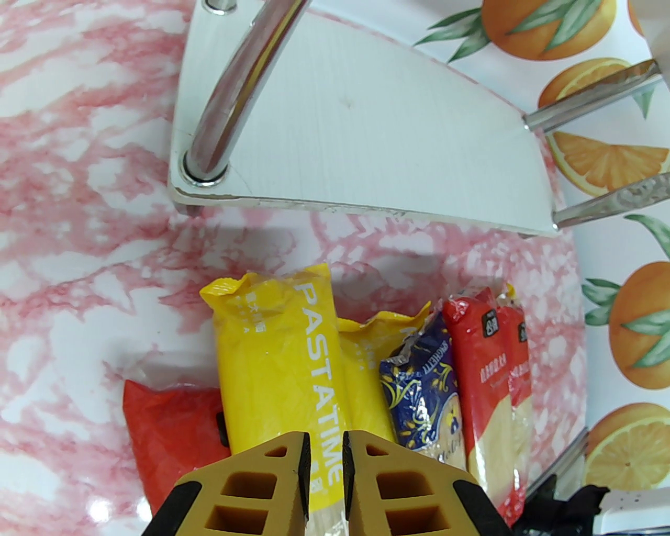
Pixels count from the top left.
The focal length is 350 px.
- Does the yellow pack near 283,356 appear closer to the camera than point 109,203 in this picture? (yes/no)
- yes
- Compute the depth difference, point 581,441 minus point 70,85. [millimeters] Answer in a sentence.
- My estimate is 336 mm.
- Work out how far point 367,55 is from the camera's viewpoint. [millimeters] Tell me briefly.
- 281 mm from the camera.
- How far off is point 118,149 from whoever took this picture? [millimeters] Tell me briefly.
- Looks like 223 mm.
